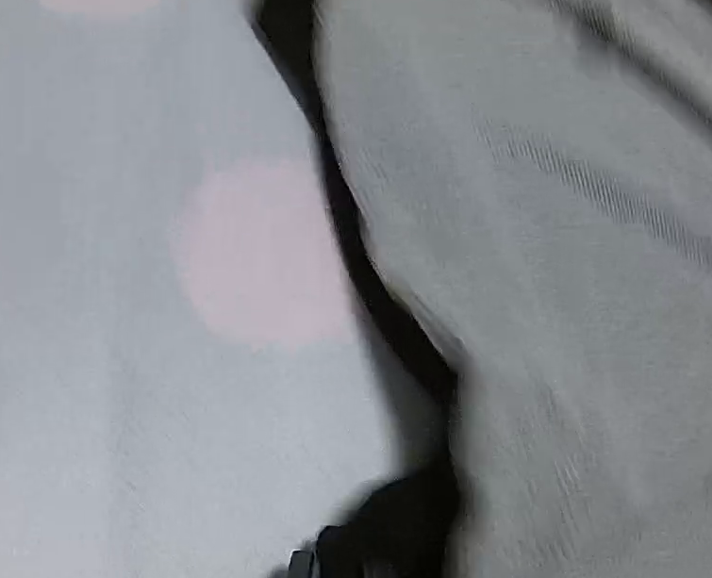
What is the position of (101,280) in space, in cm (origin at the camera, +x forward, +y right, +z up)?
(21.7, -8.3, 0.4)

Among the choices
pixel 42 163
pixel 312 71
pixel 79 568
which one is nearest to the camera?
pixel 79 568

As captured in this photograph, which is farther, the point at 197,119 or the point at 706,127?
the point at 706,127

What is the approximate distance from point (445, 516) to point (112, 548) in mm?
94

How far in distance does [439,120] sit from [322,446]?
155 mm

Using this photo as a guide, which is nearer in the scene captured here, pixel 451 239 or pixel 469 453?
pixel 469 453

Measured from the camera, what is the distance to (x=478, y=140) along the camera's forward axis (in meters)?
0.286

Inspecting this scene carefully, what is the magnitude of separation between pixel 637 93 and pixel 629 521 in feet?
0.760

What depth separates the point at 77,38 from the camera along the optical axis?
0.283m

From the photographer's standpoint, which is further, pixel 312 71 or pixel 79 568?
pixel 312 71

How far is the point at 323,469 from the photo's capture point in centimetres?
19.8

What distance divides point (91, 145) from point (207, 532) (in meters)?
0.152

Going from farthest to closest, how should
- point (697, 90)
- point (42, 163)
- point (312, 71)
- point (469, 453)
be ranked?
point (697, 90), point (312, 71), point (42, 163), point (469, 453)

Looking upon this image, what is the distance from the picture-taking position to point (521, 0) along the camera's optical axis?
36.9 centimetres

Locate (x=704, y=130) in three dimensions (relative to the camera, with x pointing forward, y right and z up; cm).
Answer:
(33.5, 18.6, 8.9)

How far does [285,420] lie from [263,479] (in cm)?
2.0

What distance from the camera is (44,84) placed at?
263 mm

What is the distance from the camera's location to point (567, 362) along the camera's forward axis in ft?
0.753

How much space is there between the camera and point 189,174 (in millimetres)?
249

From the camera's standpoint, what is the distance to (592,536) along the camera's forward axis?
0.644 feet

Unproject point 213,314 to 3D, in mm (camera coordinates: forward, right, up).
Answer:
(219, -45, -8)

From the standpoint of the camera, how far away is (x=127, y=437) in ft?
0.626

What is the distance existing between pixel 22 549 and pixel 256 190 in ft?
0.479
